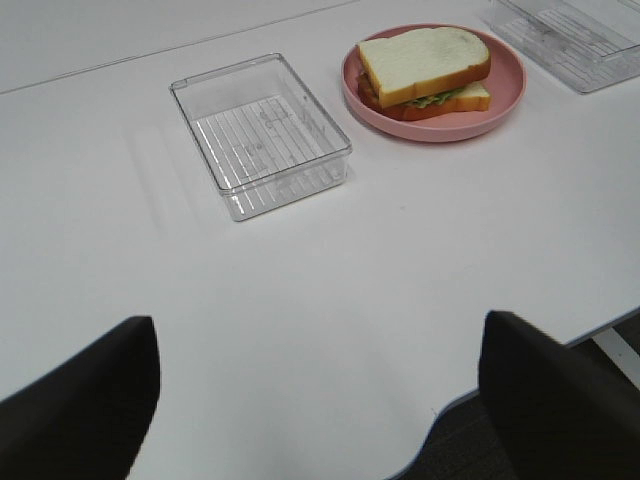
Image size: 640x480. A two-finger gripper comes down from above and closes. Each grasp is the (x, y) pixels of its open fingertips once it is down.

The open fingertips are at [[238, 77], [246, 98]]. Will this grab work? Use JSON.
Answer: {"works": true}

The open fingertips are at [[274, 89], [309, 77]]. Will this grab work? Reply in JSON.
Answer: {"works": false, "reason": "off_balance"}

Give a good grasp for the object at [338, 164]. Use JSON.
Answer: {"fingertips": [[286, 116], [322, 101]]}

